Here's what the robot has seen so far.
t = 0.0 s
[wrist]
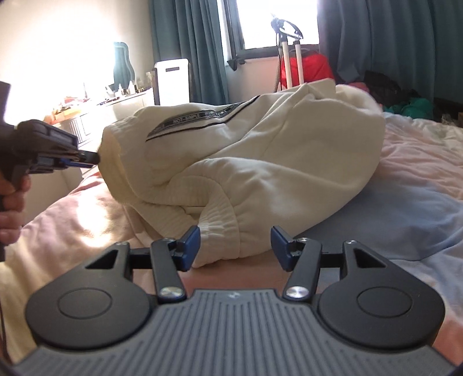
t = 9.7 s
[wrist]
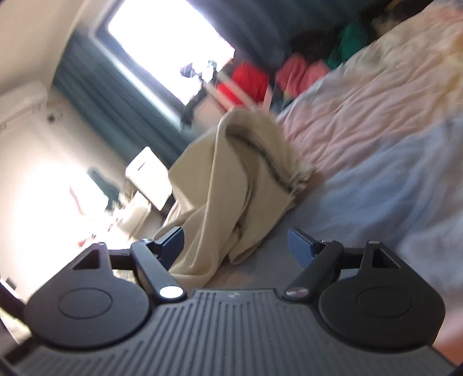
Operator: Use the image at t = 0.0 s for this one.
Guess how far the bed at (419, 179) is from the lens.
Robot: Around 264 millimetres.
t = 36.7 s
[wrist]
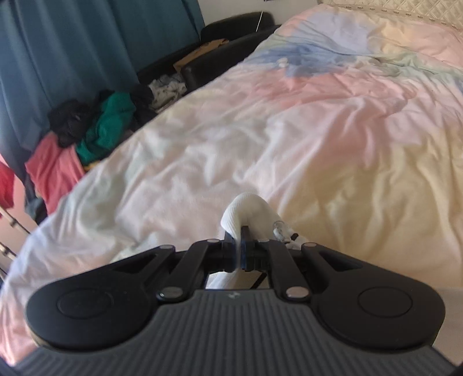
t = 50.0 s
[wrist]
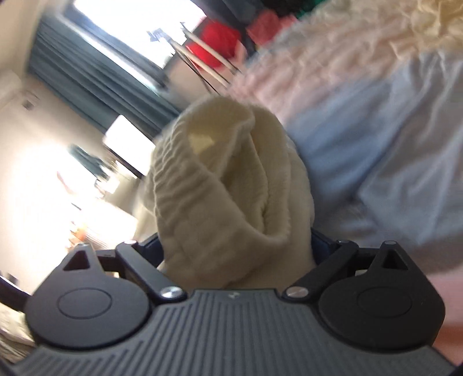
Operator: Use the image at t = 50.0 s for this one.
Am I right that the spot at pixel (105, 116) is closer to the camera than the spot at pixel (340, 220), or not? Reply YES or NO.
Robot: NO
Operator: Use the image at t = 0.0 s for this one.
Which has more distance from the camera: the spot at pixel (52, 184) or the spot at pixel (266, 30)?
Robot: The spot at pixel (266, 30).
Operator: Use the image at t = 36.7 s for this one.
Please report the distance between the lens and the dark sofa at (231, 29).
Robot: 1141 millimetres, roughly.
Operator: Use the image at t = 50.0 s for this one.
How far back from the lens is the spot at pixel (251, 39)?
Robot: 1173 millimetres, roughly.
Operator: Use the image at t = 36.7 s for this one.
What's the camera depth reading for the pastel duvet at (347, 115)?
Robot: Roughly 252 millimetres from the viewpoint.
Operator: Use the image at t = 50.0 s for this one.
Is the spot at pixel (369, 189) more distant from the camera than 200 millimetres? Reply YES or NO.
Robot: NO
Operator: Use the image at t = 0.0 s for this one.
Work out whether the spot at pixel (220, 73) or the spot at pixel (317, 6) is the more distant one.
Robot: The spot at pixel (220, 73) is farther.
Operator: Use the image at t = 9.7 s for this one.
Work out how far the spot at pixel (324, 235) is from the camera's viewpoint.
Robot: Roughly 245 millimetres from the viewpoint.
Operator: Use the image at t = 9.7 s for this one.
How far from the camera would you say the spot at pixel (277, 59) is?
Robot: Depth: 1354 millimetres.
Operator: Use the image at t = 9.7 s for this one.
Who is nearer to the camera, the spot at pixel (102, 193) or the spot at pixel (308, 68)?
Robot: The spot at pixel (308, 68) is closest.
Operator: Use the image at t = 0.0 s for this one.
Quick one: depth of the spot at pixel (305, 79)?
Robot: It's about 1190 millimetres away.
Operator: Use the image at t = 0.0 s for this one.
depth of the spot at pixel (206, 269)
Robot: Roughly 193 millimetres.
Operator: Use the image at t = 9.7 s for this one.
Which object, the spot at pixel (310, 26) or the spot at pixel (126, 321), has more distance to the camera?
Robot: the spot at pixel (310, 26)
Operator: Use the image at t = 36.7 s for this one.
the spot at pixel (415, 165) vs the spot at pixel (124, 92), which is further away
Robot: Looks like the spot at pixel (124, 92).
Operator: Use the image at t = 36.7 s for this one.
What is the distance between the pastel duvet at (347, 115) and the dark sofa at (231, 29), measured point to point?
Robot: It's about 1266 millimetres.
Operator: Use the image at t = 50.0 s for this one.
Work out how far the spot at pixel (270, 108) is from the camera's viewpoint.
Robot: Roughly 372 millimetres from the viewpoint.
